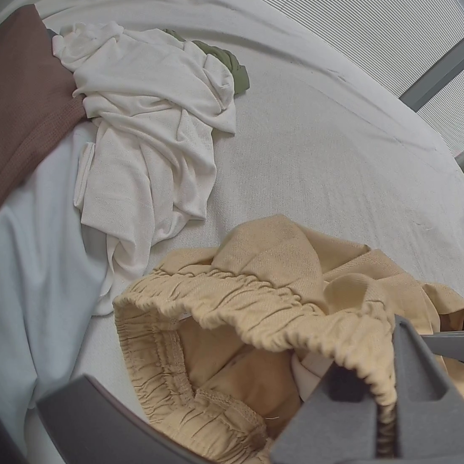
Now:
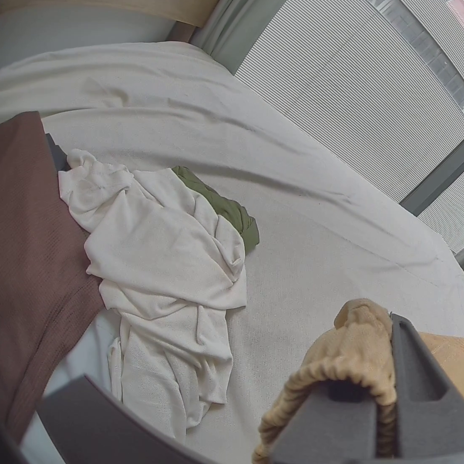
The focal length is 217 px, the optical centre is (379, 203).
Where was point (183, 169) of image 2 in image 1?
[170, 31]
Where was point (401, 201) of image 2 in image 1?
[399, 96]
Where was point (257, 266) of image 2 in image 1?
[247, 107]
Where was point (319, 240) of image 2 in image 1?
[312, 99]
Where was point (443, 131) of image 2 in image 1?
[445, 23]
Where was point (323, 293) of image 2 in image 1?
[317, 139]
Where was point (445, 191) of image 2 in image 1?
[445, 87]
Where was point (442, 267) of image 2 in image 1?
[440, 158]
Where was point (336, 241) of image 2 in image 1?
[331, 104]
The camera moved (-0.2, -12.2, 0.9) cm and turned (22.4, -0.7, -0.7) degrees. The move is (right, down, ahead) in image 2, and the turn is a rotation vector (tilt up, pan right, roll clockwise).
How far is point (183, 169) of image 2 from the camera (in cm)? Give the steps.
Same point in image 1: (170, 31)
Lens distortion: too large to triangulate
Estimated depth ≈ 27.5 cm
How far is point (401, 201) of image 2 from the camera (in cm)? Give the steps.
Same point in image 1: (399, 96)
Lens distortion: too large to triangulate
Estimated depth ≈ 155.3 cm
